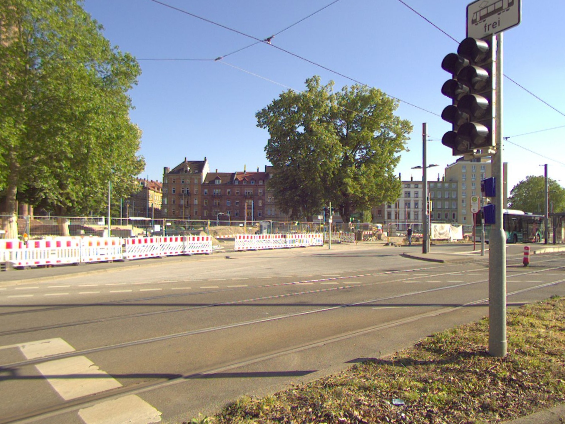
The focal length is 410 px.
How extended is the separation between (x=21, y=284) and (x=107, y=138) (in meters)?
20.3

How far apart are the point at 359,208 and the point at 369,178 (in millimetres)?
9715

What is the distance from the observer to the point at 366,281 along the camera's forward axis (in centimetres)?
1096

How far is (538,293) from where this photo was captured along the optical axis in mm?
9105

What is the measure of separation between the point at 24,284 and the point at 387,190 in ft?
156

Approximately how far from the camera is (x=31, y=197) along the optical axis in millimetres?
64915

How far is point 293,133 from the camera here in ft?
180

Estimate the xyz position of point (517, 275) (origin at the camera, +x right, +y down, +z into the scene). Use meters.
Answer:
(7.25, 1.87, 12.69)

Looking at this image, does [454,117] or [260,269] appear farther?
[260,269]

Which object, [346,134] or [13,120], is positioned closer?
[13,120]

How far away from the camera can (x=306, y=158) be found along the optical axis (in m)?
50.0

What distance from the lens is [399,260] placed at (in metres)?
17.5

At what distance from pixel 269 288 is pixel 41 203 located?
64.7 meters

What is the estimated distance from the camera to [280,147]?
2122 inches

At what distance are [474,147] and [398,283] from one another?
6848 mm

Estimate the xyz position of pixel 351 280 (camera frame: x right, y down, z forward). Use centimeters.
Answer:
(184, 176, 1097)

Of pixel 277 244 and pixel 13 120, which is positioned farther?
pixel 277 244

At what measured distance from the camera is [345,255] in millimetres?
21125

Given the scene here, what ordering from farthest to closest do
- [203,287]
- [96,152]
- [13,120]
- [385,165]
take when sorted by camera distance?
[385,165] → [96,152] → [13,120] → [203,287]

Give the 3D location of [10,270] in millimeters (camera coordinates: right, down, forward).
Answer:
(-8951, 1833, 13375)

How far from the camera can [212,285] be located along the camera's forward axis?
9.98 meters

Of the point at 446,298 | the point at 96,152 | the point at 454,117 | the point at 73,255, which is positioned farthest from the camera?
the point at 96,152

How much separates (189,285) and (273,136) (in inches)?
1912
